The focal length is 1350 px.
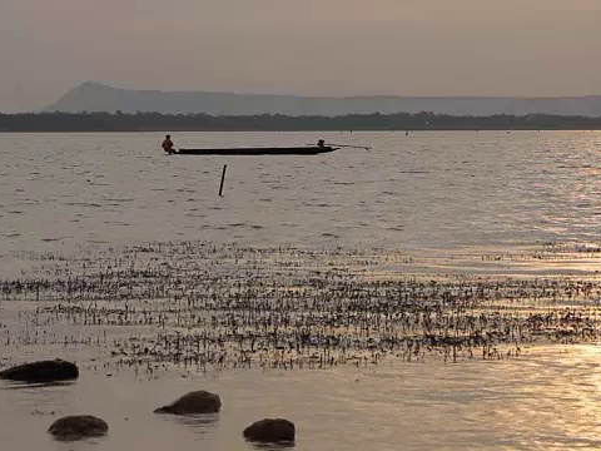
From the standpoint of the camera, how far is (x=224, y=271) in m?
34.0

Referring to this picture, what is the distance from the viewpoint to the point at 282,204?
70932 millimetres

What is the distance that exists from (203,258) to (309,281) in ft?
24.0

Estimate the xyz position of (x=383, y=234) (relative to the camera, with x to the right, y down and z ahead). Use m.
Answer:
(2.99, 0.34, 48.41)

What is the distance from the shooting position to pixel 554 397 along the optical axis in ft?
61.5

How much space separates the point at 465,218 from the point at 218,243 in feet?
56.2

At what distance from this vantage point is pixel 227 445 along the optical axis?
16.3 metres

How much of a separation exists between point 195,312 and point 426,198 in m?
52.3

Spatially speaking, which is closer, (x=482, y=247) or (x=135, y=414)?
(x=135, y=414)

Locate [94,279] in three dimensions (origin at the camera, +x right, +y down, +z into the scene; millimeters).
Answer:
(-4913, 1300, 32066)

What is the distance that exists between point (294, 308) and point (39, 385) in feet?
24.9

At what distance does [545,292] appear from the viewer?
28826 millimetres

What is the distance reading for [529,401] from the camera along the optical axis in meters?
18.5

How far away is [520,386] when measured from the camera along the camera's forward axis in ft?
63.6

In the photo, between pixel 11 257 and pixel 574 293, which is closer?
pixel 574 293

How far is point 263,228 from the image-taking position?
52201mm

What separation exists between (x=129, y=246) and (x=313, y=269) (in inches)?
427

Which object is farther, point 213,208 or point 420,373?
point 213,208

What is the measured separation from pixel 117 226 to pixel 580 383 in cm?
3683

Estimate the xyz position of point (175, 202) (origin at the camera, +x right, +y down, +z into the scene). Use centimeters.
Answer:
(-692, -129, 7475)

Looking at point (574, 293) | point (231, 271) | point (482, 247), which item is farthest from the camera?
point (482, 247)

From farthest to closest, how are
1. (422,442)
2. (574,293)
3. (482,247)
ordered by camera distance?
(482,247) → (574,293) → (422,442)

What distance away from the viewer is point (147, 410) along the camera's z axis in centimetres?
1804
